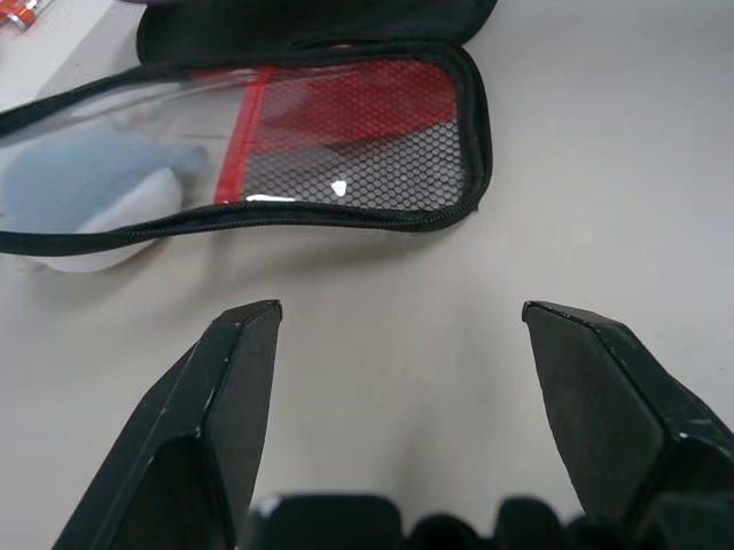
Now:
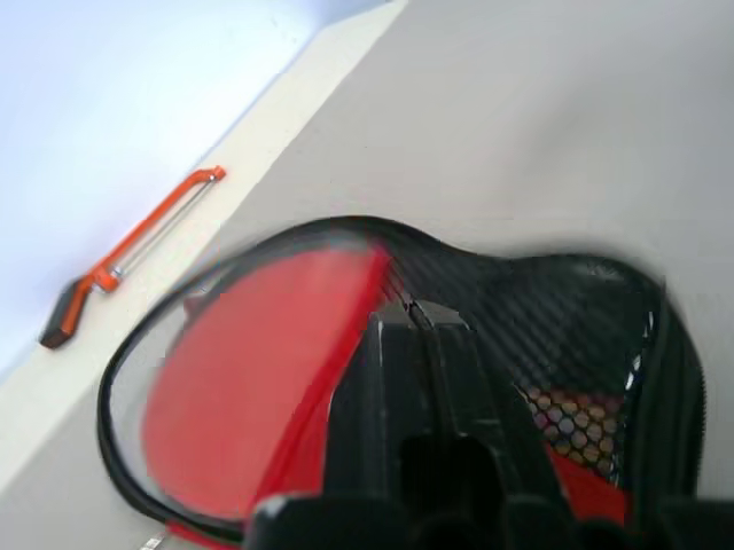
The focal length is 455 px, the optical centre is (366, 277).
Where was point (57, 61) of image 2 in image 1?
out of view
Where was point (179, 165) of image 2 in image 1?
out of view
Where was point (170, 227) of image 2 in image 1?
out of view
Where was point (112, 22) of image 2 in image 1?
out of view
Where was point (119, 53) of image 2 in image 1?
out of view
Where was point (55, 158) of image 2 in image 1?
out of view
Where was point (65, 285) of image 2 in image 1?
out of view
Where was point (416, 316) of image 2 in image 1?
on the gripper
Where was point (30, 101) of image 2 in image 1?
out of view
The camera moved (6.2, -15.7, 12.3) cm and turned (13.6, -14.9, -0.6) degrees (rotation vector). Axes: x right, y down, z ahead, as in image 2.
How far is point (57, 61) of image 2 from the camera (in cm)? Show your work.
In image 1: out of view, so can't triangulate
Depth ≈ 46.2 cm
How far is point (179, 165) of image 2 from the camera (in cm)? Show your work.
In image 1: out of view, so can't triangulate
Depth ≈ 55.5 cm
